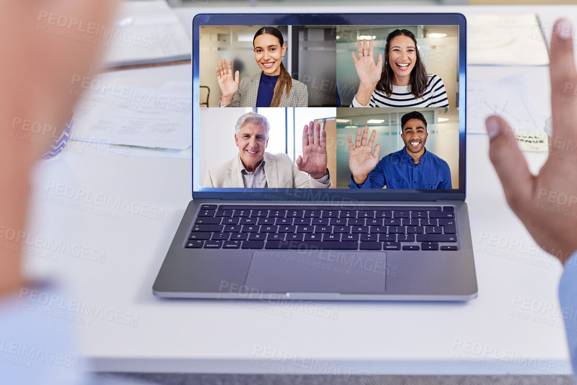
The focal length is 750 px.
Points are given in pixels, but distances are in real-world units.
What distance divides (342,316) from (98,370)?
0.86 ft

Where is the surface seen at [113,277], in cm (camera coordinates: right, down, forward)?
(-20, 10, 88)

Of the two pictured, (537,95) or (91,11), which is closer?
(91,11)

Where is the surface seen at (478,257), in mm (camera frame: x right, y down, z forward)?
(228, 78, 891)

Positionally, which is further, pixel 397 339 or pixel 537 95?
pixel 537 95

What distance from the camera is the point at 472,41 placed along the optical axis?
5.20ft

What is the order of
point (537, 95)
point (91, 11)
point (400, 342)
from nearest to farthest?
point (91, 11) < point (400, 342) < point (537, 95)

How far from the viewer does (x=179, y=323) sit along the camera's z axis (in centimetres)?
80

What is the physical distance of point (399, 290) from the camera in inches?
31.7

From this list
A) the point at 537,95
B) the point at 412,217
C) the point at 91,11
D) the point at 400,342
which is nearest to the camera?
the point at 91,11

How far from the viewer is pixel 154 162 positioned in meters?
1.15

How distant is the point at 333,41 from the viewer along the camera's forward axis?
1.00 metres

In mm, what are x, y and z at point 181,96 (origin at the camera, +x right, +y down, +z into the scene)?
(-198, -177, 1388)

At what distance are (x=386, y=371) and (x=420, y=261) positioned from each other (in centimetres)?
16

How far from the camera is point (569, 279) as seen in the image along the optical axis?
2.02 feet

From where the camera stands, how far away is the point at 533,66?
1454 mm

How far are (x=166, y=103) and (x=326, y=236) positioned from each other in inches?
22.7

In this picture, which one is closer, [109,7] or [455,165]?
[109,7]

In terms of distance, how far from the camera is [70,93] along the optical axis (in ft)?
1.15

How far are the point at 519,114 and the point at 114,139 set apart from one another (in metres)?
0.68

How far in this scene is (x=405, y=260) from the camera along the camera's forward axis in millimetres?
851

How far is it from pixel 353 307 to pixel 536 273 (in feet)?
0.74

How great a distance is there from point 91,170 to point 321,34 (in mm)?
401
